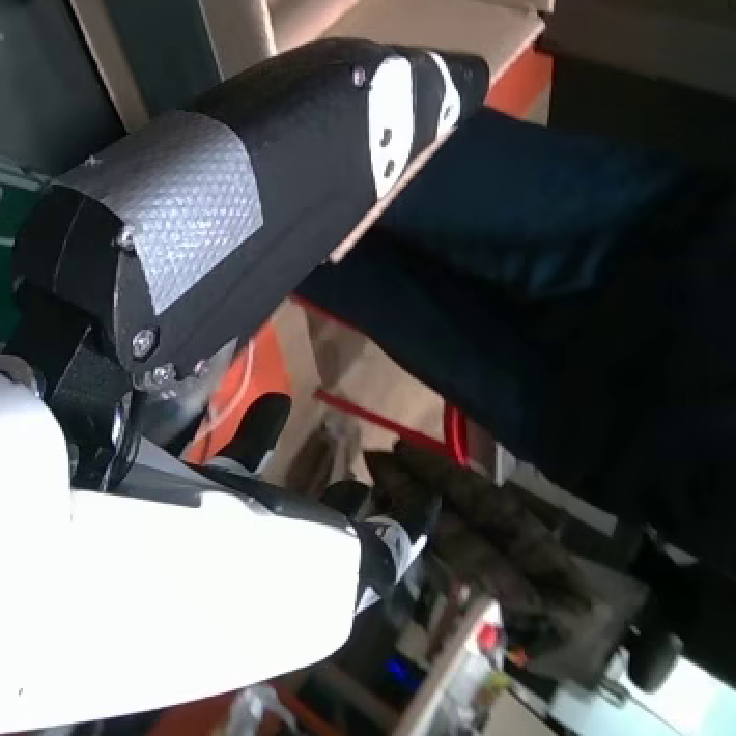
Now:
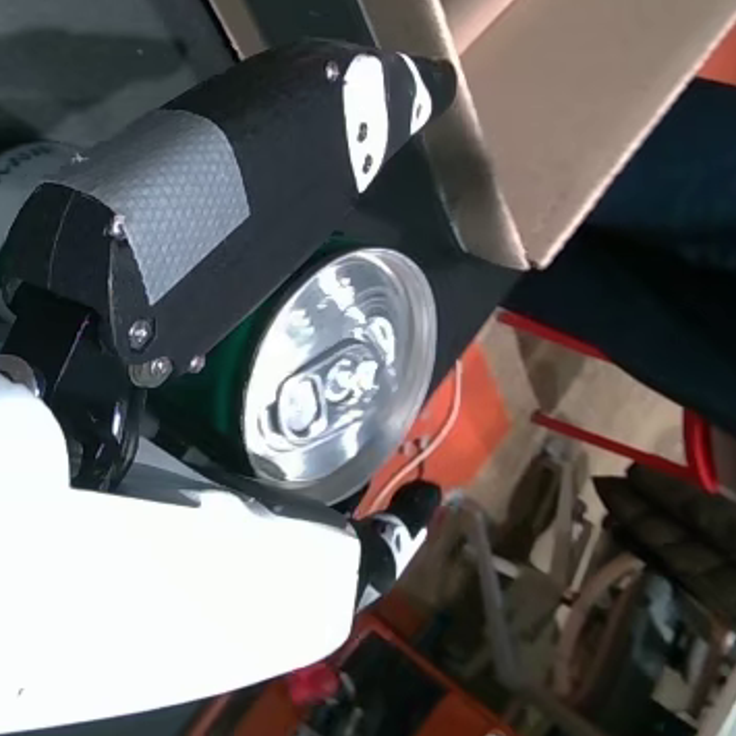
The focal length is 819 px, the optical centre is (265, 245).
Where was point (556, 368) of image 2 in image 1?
[339, 349]
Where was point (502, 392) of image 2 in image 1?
[290, 368]
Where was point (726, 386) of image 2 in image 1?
[477, 371]
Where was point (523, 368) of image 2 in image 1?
[310, 346]
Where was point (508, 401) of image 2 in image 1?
[295, 377]
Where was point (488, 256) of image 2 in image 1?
hidden
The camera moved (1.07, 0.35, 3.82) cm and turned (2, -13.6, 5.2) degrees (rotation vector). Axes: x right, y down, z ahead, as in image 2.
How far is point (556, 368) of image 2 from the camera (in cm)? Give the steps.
In image 1: (339, 349)
Lens distortion: small
Corrected for the turn = (339, 349) rotated by (-2, 13.6, -5.2) degrees = (555, 368)
Disparity in x = 555 - 556 = -1 px, too small to triangulate
Depth by eye ≈ 249.1 cm
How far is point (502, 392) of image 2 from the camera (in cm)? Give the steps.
In image 1: (290, 368)
Lens distortion: small
Corrected for the turn = (290, 368) rotated by (-2, 13.6, -5.2) degrees = (503, 391)
Disparity in x = 503 - 502 = 1 px, too small to triangulate
Depth by eye ≈ 229.6 cm
